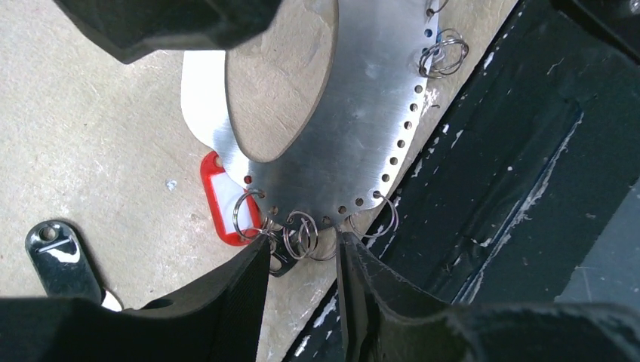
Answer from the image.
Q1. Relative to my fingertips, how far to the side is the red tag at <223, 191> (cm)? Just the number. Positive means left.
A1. +4.2

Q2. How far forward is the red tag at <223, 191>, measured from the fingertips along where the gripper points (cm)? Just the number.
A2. 2.3

